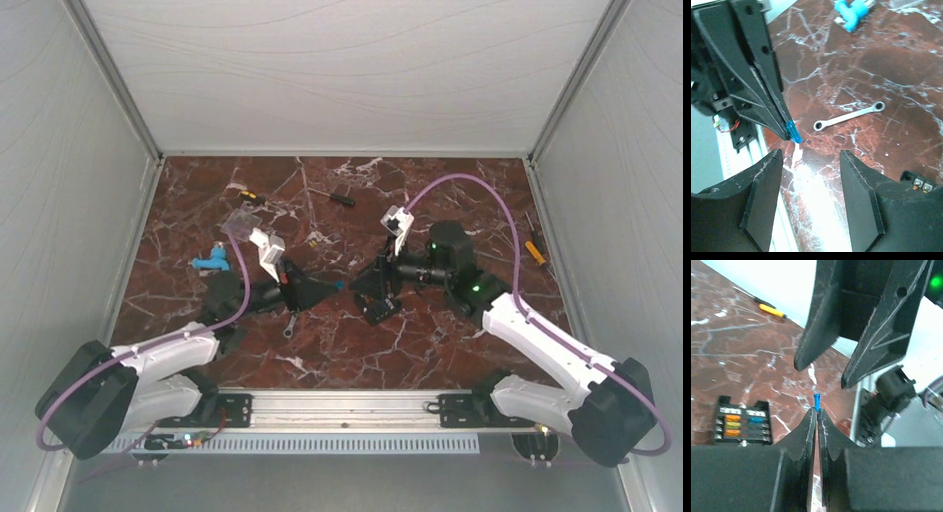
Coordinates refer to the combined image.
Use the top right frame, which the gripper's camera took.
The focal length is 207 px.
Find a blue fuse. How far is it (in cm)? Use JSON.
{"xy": [793, 131], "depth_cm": 17.0}
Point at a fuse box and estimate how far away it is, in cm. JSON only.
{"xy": [921, 183], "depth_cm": 28.6}
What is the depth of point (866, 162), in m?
0.345
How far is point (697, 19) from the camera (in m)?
0.156
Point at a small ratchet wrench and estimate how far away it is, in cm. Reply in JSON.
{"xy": [848, 117], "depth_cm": 38.6}
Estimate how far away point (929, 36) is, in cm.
37.5
